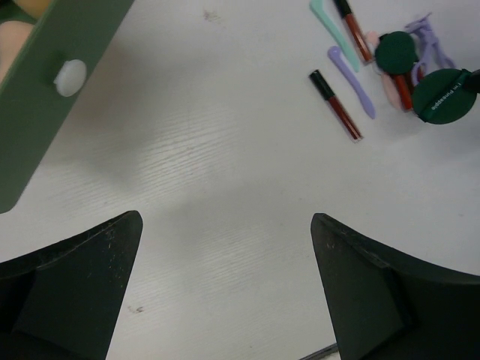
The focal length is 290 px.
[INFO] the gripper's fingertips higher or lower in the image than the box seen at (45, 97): lower
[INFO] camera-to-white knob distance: 15.4 centimetres
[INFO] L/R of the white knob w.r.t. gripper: left
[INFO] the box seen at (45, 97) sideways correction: 9.5 centimetres to the left
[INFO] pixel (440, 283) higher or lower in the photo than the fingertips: lower
